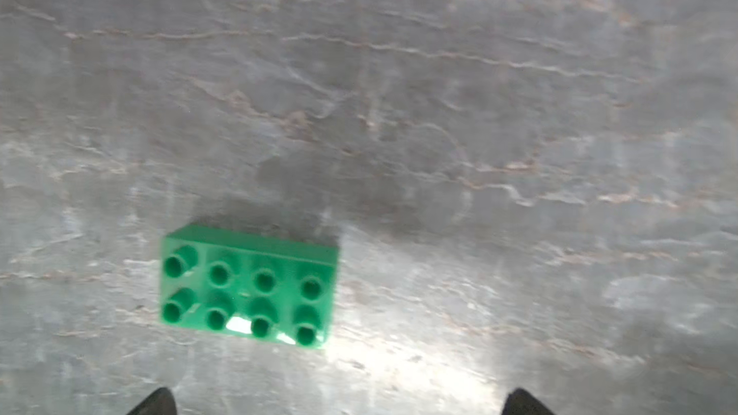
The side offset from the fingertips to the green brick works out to 1.3 inches left.
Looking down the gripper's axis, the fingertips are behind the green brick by 1.3 inches.
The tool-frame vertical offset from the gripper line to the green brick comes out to 0.4 inches up.
